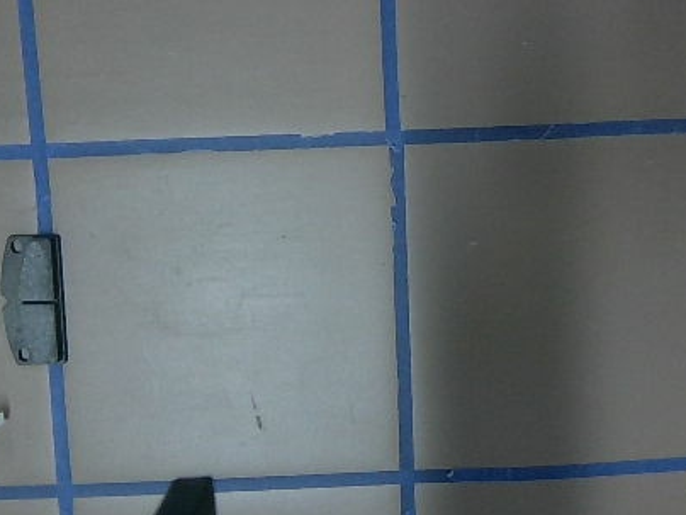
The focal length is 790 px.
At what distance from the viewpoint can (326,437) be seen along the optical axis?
56.4cm

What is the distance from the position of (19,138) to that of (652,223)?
43.3 cm

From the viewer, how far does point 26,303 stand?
1.798 ft

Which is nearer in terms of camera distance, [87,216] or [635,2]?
[635,2]

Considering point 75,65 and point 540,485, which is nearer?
point 75,65

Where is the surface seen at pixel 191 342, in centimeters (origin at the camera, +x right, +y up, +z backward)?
(-10.5, -5.8, -55.7)

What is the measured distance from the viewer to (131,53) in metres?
0.526

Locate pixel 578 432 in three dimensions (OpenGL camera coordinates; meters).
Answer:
(0.166, -0.123, -0.556)

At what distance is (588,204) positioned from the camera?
1.735ft

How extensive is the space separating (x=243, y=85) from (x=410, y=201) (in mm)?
136

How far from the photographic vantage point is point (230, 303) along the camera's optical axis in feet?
1.808

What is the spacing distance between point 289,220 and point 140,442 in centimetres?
18.9

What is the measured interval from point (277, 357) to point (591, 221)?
23.6cm

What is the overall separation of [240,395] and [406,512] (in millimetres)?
145

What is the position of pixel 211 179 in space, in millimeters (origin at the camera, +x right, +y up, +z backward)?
(-89, 53, -537)

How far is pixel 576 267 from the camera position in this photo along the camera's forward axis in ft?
1.760

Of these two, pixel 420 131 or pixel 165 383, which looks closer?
pixel 420 131

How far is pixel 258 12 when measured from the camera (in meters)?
0.518

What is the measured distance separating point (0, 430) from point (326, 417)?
0.746 ft

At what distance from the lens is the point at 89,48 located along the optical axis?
1.728 feet

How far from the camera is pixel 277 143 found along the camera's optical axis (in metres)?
0.532
